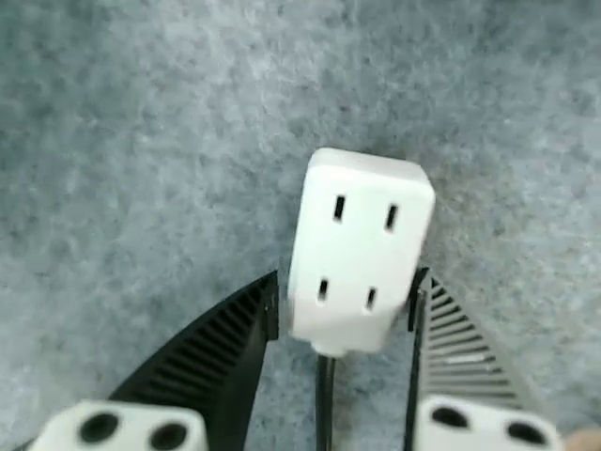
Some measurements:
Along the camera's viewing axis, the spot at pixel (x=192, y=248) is 132 mm out.
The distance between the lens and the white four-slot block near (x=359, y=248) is 107 mm.
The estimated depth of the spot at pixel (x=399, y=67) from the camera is 108 mm.
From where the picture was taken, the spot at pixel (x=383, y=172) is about 102 mm away.
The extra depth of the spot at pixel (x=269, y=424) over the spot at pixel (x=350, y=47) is 39 mm.
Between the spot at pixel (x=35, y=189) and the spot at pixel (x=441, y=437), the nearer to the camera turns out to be the spot at pixel (x=441, y=437).
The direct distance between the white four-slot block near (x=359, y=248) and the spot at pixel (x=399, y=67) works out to 47 mm.
